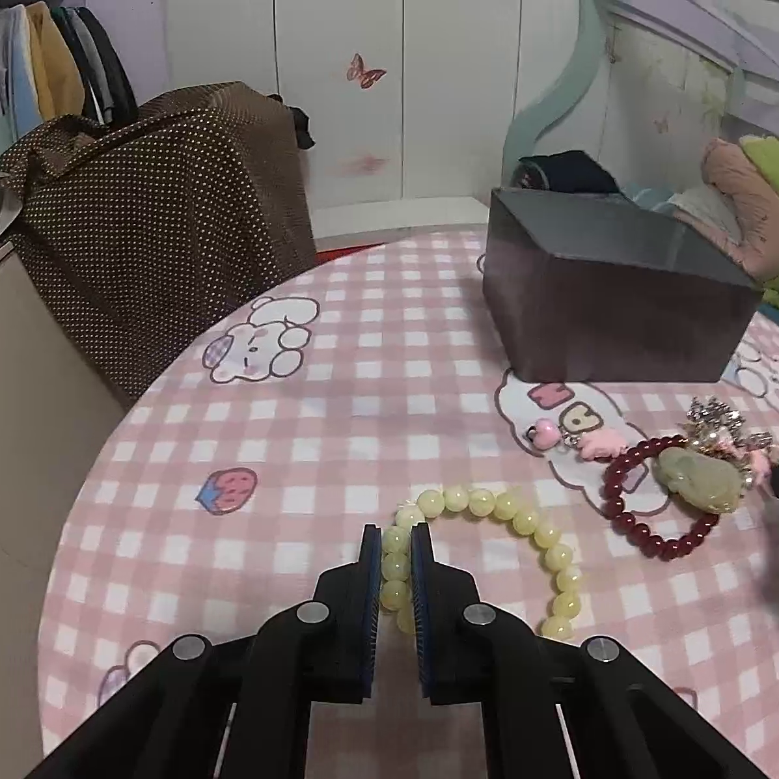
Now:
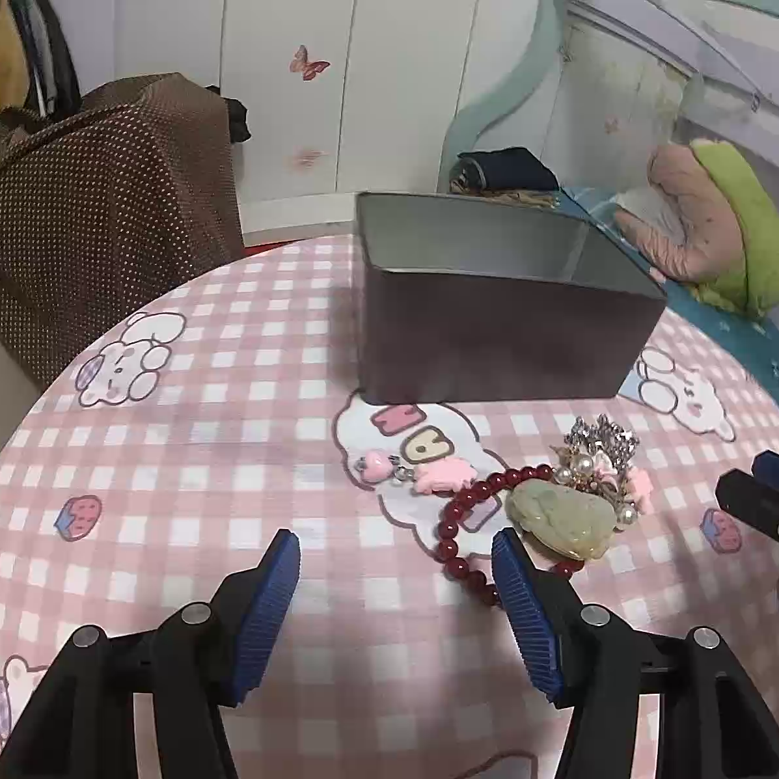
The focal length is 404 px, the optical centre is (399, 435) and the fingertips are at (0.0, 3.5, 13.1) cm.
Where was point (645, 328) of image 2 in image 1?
[746, 318]
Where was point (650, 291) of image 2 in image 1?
[748, 285]
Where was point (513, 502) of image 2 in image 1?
[659, 466]
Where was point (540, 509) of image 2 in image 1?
[682, 473]
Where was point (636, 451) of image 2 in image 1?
[742, 428]
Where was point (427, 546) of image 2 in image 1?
[596, 505]
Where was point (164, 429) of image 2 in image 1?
[321, 403]
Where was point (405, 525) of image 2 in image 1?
[575, 486]
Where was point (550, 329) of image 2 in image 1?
[677, 316]
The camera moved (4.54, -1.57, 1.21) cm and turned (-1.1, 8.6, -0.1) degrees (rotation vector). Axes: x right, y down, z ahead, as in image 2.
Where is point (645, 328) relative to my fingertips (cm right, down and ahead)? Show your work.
Match in image 1: (746, 318)
Lens distortion: too large to triangulate
Estimated depth ~ 16.6 cm
Right of the camera ~ 12.0 cm
Down from the camera ~ -5.2 cm
Offset = (right, down, depth) - fingertips = (12.0, -5.2, 16.6) - (0.0, 3.5, 13.1) = (12.0, -8.7, 3.5) cm
If I closed now, would that point be between the fingertips? no
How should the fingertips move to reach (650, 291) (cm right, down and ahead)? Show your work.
Match in image 1: (748, 285)
Lens distortion: too large to triangulate
Estimated depth ~ 16.7 cm
Right of the camera ~ 12.8 cm
Down from the camera ~ -7.3 cm
Offset = (right, down, depth) - fingertips = (12.8, -7.3, 16.7) - (0.0, 3.5, 13.1) = (12.8, -10.8, 3.6) cm
If I closed now, would that point be between the fingertips? no
